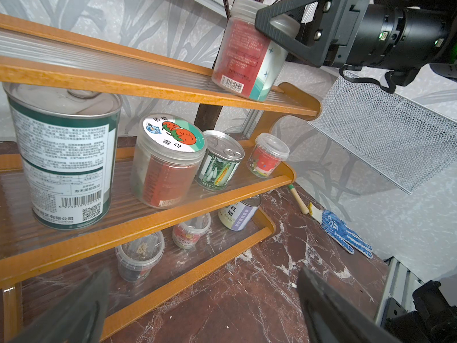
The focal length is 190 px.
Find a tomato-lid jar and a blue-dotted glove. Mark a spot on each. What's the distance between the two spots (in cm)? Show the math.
Tomato-lid jar: pixel (249, 53), depth ≈ 22.2 cm
Blue-dotted glove: pixel (344, 229), depth ≈ 65.4 cm
Difference across the image ≈ 53.5 cm
Depth difference = 65.4 − 22.2 = 43.2 cm
Total distance = √(difference across the image² + depth difference²) = √(53.5² + 43.2²) = 68.8 cm
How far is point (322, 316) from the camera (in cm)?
7.5
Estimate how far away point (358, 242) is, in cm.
62.7
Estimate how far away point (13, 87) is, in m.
0.124
